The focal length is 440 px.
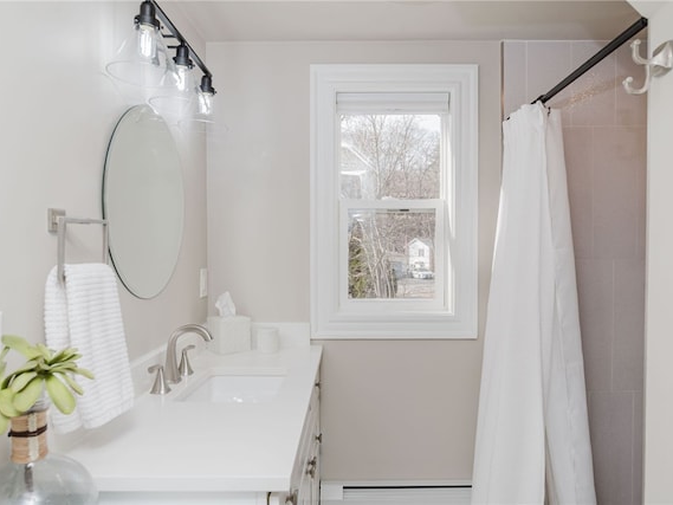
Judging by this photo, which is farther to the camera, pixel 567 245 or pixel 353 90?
pixel 353 90

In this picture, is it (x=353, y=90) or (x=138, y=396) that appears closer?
(x=138, y=396)

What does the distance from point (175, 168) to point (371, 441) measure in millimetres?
1532

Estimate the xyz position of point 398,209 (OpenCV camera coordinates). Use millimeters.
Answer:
(307, -211, 2202)

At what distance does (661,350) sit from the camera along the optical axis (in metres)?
1.03

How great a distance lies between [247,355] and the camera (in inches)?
77.4

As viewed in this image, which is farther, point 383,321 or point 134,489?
point 383,321

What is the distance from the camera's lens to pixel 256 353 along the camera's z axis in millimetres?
2014

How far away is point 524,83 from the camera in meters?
2.07

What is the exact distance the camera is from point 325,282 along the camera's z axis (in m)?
2.14

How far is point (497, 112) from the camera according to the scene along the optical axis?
210cm

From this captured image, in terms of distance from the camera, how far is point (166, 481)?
924 mm

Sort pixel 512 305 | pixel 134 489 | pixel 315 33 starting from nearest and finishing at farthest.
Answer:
pixel 134 489
pixel 512 305
pixel 315 33

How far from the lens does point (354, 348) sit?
84.8 inches

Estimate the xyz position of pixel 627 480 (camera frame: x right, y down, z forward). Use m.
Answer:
(1.37, 1.07, 2.05)

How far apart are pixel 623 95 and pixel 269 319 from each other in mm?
1963

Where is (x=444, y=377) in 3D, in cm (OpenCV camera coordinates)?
(52, 61, 214)

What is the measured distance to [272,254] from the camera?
7.09 ft

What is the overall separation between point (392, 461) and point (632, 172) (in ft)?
5.84

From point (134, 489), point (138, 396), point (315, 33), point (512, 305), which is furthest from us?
point (315, 33)

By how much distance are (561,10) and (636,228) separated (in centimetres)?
103

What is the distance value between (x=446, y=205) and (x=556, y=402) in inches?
39.3

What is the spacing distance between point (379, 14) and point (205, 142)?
0.97 meters
